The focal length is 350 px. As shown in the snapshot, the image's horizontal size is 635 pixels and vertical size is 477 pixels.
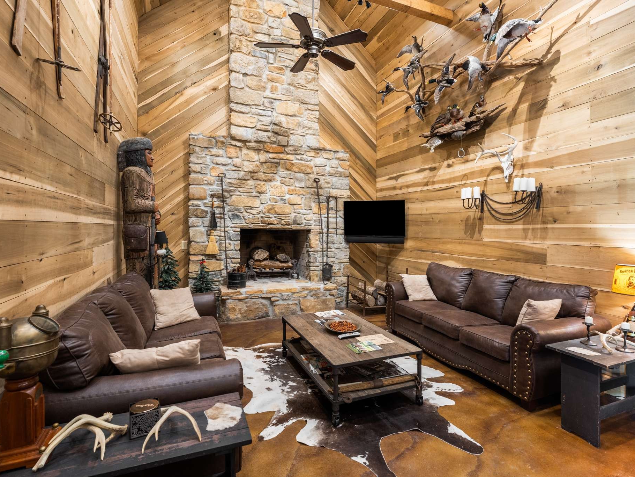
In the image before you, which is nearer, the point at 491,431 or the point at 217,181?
the point at 491,431

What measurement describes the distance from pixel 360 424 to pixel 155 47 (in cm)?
546

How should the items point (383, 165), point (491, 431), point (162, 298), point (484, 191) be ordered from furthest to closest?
point (383, 165) > point (484, 191) > point (162, 298) > point (491, 431)

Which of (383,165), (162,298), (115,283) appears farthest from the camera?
(383,165)

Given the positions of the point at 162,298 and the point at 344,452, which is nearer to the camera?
the point at 344,452

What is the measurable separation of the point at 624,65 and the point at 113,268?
480cm

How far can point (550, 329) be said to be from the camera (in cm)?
240

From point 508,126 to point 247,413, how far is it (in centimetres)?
374

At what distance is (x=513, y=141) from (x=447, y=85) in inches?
44.4

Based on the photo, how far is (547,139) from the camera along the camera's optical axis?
10.7 feet

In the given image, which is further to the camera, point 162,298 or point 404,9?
point 404,9

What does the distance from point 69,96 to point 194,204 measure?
2.72 metres

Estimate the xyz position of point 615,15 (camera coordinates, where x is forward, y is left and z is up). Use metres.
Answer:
(2.73, -2.40, 1.79)

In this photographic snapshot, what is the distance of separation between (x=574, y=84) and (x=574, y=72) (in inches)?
4.5

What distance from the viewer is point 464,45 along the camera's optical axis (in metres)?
4.30

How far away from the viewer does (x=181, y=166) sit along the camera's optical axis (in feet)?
16.6

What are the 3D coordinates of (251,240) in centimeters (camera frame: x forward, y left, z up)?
(583, 111, -3)

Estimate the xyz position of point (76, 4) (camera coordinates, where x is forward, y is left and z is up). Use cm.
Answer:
(239, 164, 159)

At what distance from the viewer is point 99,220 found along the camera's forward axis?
9.72 ft

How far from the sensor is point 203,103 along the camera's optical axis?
17.0 feet

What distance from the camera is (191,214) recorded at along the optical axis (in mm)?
4966

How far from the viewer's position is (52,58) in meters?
2.03

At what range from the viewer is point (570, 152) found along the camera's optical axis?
306 cm
